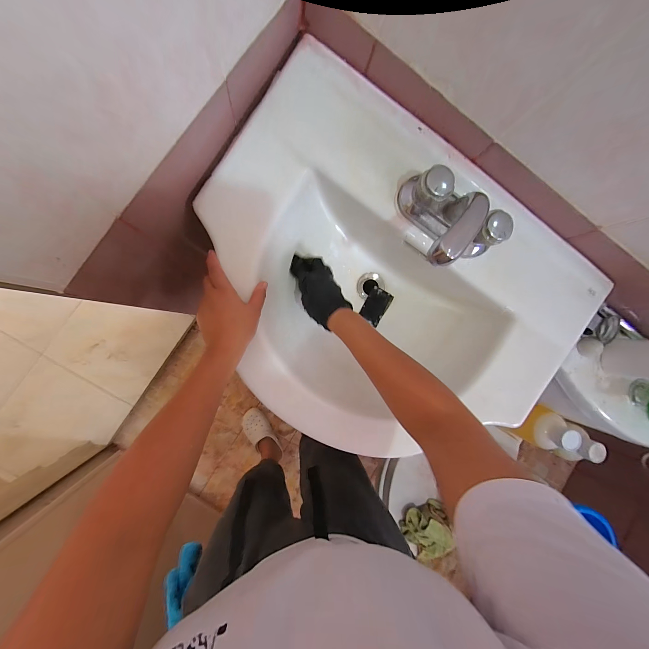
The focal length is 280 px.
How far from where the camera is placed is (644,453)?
2.885ft

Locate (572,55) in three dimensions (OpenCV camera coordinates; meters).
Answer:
(0.235, -0.255, 0.266)

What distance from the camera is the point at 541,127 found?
333 mm

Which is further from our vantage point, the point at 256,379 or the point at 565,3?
the point at 256,379

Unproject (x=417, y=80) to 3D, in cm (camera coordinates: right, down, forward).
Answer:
(12.3, -32.3, 37.3)

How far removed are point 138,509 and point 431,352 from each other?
492mm

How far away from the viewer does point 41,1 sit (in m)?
0.152

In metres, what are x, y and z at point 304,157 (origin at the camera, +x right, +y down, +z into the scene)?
(-0.029, -0.242, 0.409)

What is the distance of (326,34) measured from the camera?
38.5cm

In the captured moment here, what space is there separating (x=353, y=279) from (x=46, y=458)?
120.2 centimetres

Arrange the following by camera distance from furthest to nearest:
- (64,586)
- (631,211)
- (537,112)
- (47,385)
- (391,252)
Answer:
(47,385) > (391,252) > (631,211) > (537,112) > (64,586)

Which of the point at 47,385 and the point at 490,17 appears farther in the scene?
the point at 47,385

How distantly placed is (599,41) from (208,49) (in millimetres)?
358

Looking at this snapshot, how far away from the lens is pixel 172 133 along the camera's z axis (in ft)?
0.989

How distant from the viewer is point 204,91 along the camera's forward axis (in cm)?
30.5

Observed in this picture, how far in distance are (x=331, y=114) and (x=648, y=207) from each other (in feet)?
1.382

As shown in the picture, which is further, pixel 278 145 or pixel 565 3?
pixel 278 145

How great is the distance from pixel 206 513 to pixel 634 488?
1.545 metres

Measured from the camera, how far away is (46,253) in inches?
9.99

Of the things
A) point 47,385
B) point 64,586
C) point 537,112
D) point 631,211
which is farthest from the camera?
point 47,385

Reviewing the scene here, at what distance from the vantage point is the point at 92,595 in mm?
202

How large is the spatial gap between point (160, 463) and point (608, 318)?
0.728 metres

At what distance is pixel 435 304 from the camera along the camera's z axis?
544 millimetres
